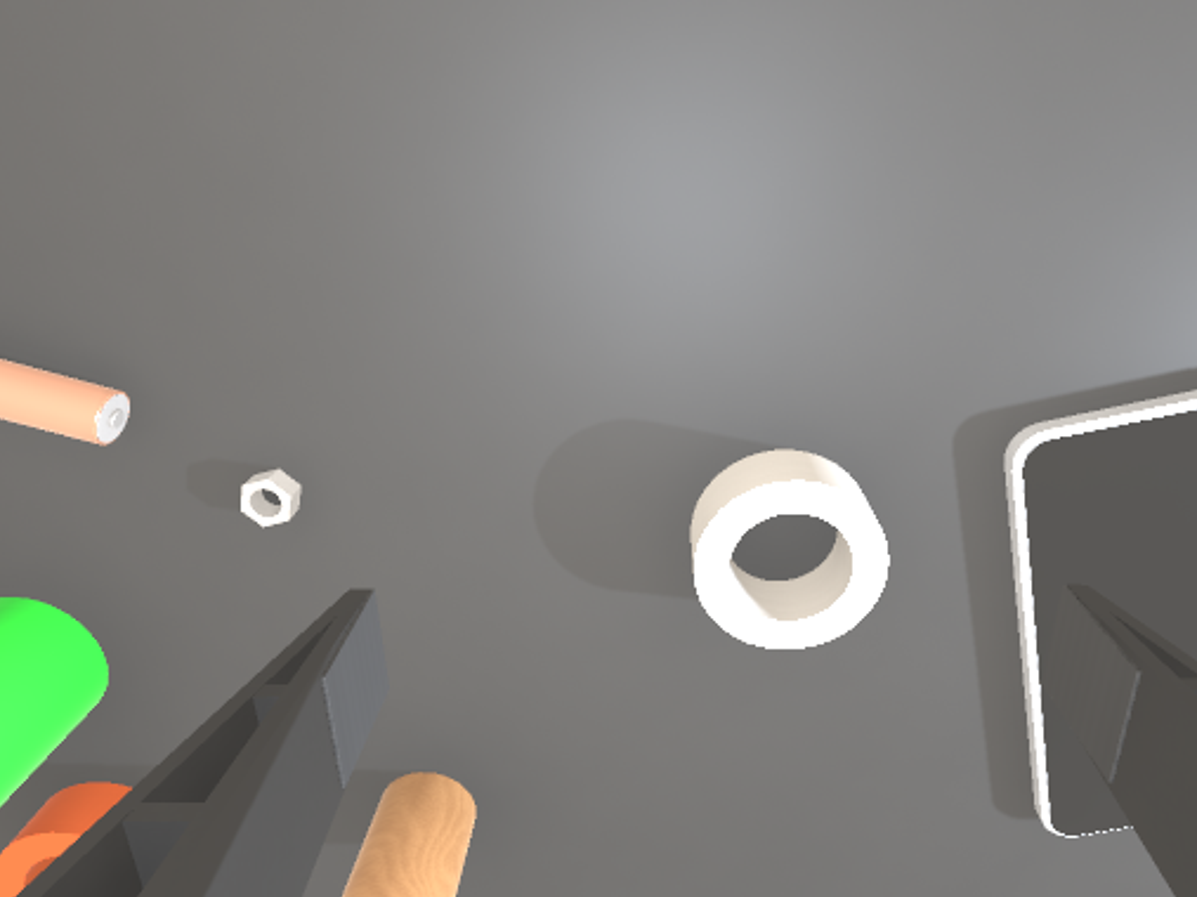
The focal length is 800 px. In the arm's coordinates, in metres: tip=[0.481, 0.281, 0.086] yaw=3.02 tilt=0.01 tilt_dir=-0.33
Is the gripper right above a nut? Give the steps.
Nut: at (265, 508)
Where the gripper would land: (691, 411)
Error right in the picture ≈ -0.116 m
Error up in the picture ≈ -0.026 m
Picture right, in the arm's axes = (cos(yaw), sin(yaw)) = (cos(3.02), sin(3.02)) = (-0.993, 0.121)
Picture up, in the arm's axes = (-sin(yaw), cos(yaw)) = (-0.121, -0.993)
Move = error right × picture right + error up × picture up = -0.116 × (-0.993, 0.121) + (-0.026) × (-0.121, -0.993) = (0.118, 0.012) m
Target = tip + move = (0.481, 0.281) + (0.118, 0.012) = (0.599, 0.293) m
Distance to move = √(0.118² + 0.012²) = 0.119 m
Lined up (within 0.02 m)? 0.119 ≥ 0.02, so no
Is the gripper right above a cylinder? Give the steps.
Cylinder: at (402, 881)
Where the gripper would land: (691, 411)
Error right in the picture ≈ -0.079 m
Error up in the picture ≈ -0.122 m
Picture right, in the arm's axes = (cos(yaw), sin(yaw)) = (cos(3.02), sin(3.02)) = (-0.993, 0.121)
Picture up, in the arm's axes = (-sin(yaw), cos(yaw)) = (-0.121, -0.993)
Move = error right × picture right + error up × picture up = -0.079 × (-0.993, 0.121) + (-0.122) × (-0.121, -0.993) = (0.093, 0.112) m
Target = tip + move = (0.481, 0.281) + (0.093, 0.112) = (0.574, 0.393) m
Distance to move = √(0.093² + 0.112²) = 0.146 m
Lined up (within 0.02 m)? 0.146 ≥ 0.02, so no
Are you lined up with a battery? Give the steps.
Battery: at (10, 390)
Where the gripper would land: (691, 411)
Error right in the picture ≈ -0.167 m
Error up in the picture ≈ 0.011 m
Picture right, in the arm's axes = (cos(yaw), sin(yaw)) = (cos(3.02), sin(3.02)) = (-0.993, 0.121)
Picture up, in the arm's axes = (-sin(yaw), cos(yaw)) = (-0.121, -0.993)
Move = error right × picture right + error up × picture up = -0.167 × (-0.993, 0.121) + 0.011 × (-0.121, -0.993) = (0.165, -0.031) m
Target = tip + move = (0.481, 0.281) + (0.165, -0.031) = (0.646, 0.250) m
Distance to move = √(0.165² + (-0.031)²) = 0.168 m
Lined up (within 0.02 m)? 0.168 ≥ 0.02, so no
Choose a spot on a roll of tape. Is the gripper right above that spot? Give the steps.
Roll of tape: at (806, 596)
Where the gripper would land: (691, 411)
Error right in the picture ≈ 0.031 m
Error up in the picture ≈ -0.051 m
Picture right, in the arm's axes = (cos(yaw), sin(yaw)) = (cos(3.02), sin(3.02)) = (-0.993, 0.121)
Picture up, in the arm's axes = (-sin(yaw), cos(yaw)) = (-0.121, -0.993)
Move = error right × picture right + error up × picture up = 0.031 × (-0.993, 0.121) + (-0.051) × (-0.121, -0.993) = (-0.025, 0.054) m
Target = tip + move = (0.481, 0.281) + (-0.025, 0.054) = (0.456, 0.335) m
Distance to move = √((-0.025)² + 0.054²) = 0.060 m
Lined up (within 0.02 m)? 0.060 ≥ 0.02, so no
